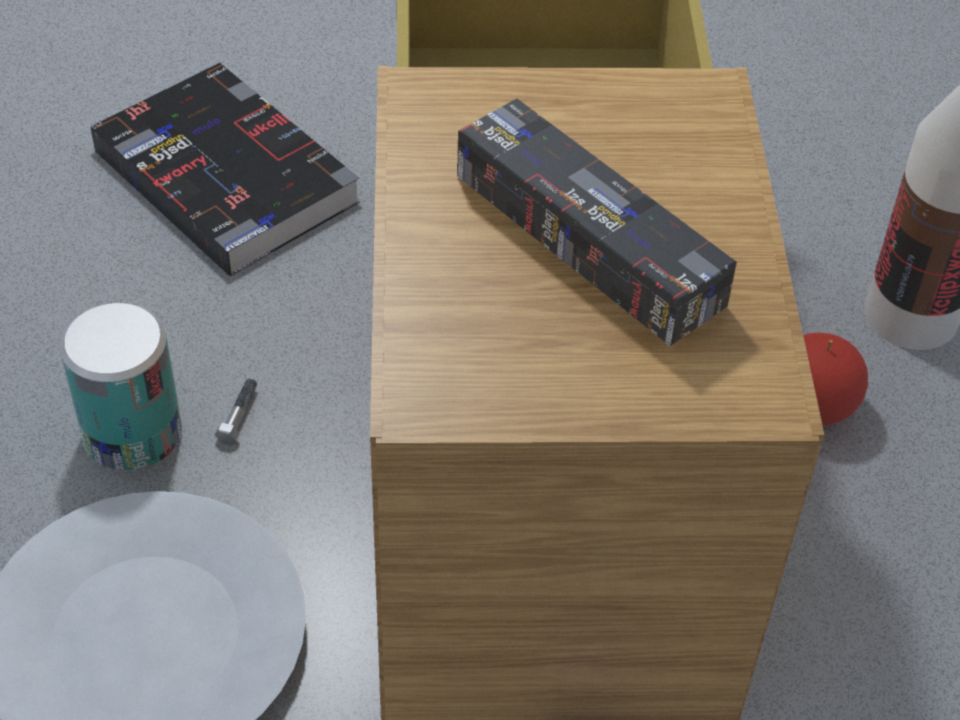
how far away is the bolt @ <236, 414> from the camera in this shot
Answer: Approximately 1232 mm.
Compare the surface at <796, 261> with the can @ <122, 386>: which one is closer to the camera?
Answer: The can @ <122, 386>.
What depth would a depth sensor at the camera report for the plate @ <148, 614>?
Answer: Approximately 1124 mm.
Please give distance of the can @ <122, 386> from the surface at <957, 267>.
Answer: Approximately 626 mm.
